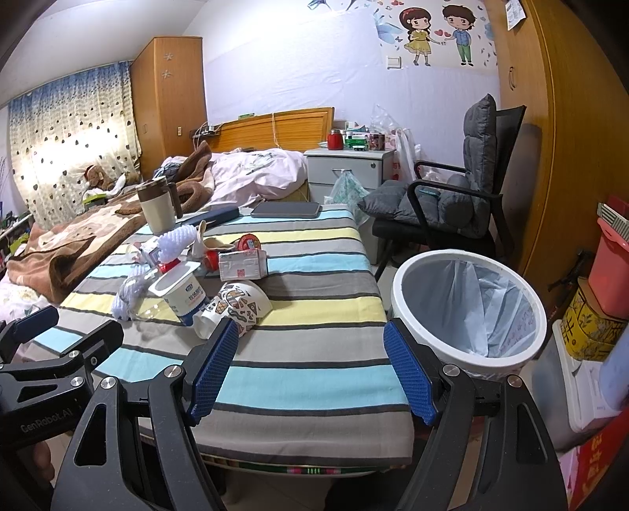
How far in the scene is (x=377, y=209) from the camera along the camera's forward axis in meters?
0.741

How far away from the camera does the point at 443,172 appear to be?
1.137 meters

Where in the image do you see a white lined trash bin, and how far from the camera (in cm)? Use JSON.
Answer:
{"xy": [470, 308], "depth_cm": 35.9}

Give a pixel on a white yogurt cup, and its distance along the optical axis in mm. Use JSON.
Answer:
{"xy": [181, 291], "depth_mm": 233}

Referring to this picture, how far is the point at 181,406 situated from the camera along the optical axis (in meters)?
0.061

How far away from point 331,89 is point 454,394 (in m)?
1.706

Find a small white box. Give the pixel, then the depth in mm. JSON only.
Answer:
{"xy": [243, 265], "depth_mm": 280}

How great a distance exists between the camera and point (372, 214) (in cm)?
75.2

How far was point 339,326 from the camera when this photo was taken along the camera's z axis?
9.95 inches

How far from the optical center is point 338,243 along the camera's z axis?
16.22 inches

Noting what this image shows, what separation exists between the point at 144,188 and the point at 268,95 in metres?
1.555

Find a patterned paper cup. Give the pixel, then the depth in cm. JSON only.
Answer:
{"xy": [236, 306], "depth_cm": 25.1}

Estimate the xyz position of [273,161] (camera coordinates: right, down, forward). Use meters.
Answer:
(-0.180, -0.519, 1.187)

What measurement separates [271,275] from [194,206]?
60.9 centimetres

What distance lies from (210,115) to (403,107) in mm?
1815

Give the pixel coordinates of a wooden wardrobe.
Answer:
(565, 137)

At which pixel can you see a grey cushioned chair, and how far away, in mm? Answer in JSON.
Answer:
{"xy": [452, 196], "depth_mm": 594}

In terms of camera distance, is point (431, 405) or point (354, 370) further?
point (354, 370)

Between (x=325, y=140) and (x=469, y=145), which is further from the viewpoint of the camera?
(x=325, y=140)

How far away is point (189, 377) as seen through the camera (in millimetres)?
70

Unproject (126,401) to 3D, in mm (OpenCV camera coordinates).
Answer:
(-65, 50, 57)

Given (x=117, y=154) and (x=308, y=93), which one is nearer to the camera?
(x=308, y=93)

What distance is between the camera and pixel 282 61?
1.346 m
